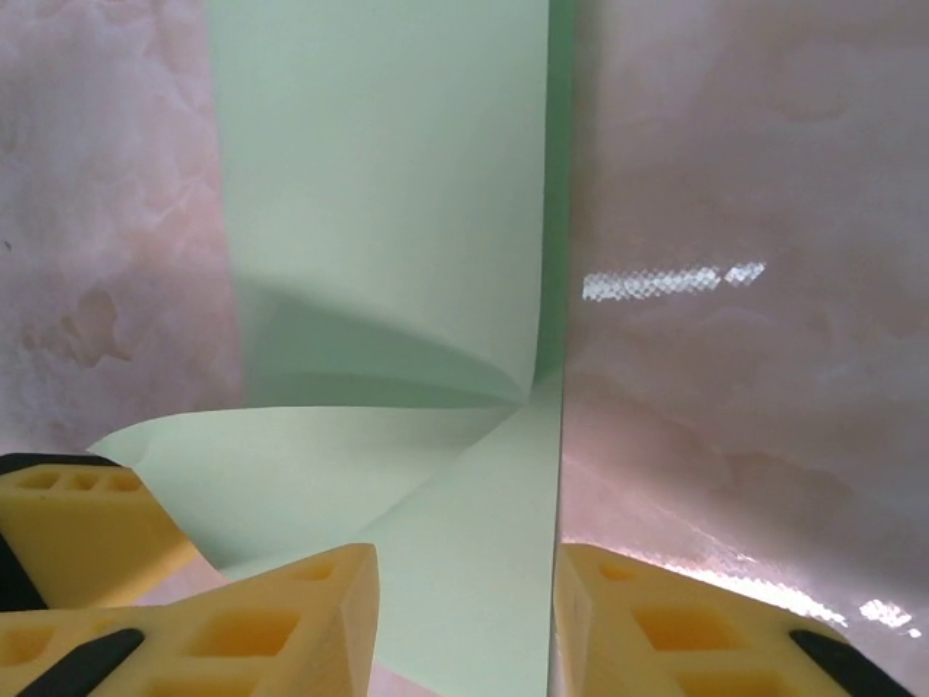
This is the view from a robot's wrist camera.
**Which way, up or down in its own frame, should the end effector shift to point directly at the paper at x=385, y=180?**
up

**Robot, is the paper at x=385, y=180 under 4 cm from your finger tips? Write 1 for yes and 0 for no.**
0

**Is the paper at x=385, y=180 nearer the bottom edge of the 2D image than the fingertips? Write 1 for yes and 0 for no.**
0

